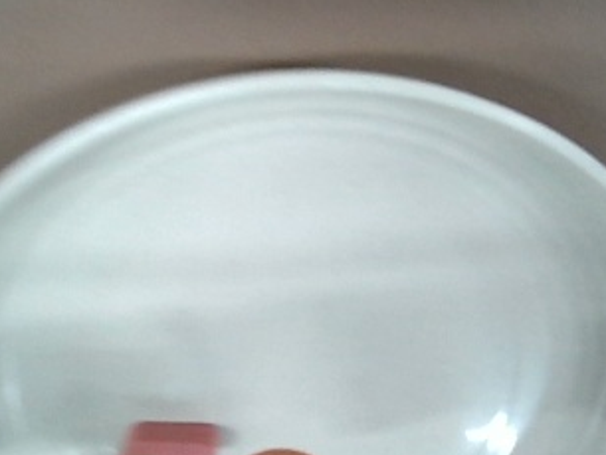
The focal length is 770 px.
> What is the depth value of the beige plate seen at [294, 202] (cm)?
18.1 cm.
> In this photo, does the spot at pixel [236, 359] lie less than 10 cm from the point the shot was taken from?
No.
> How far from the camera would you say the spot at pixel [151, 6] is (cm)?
16.4 cm.
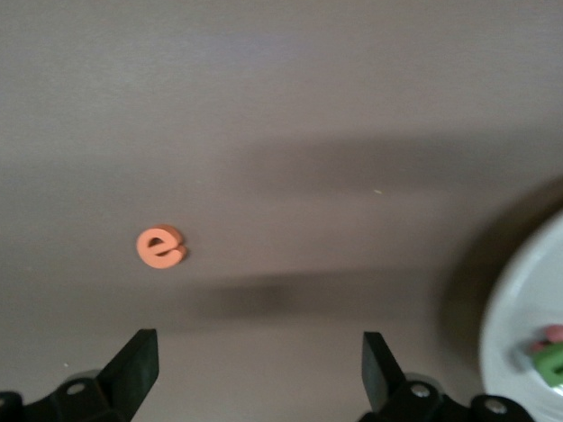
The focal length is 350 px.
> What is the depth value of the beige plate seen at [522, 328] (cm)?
20.9 cm.
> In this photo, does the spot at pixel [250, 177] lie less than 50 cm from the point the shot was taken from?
Yes.
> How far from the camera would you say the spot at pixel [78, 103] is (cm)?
19.1 cm.
